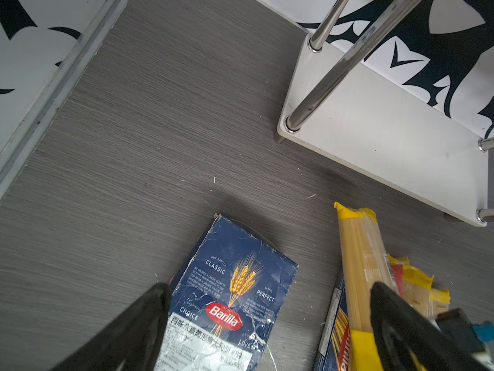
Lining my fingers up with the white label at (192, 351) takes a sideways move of 8cm to the left.
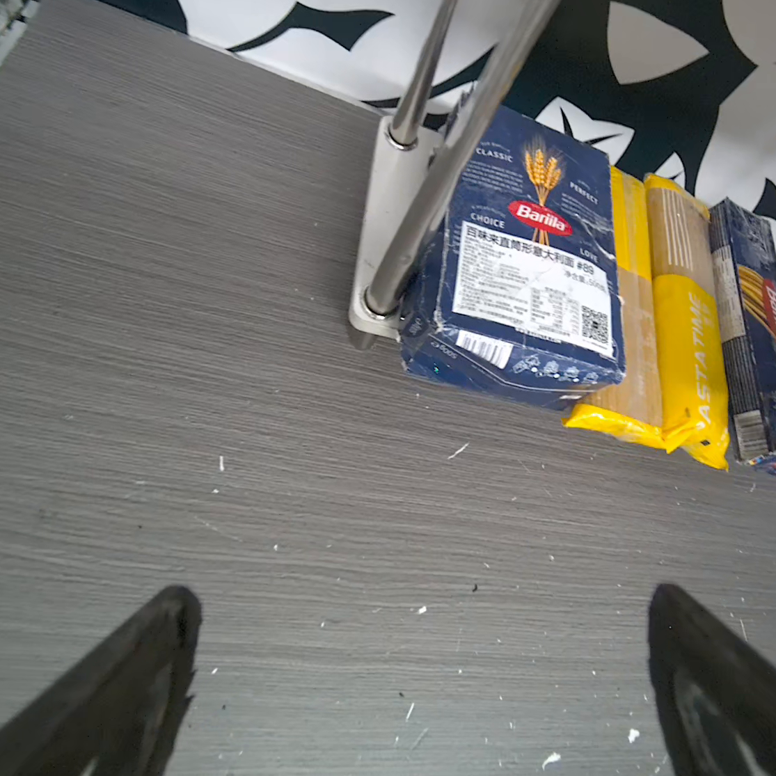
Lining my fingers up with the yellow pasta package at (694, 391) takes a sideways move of 23cm to the right.
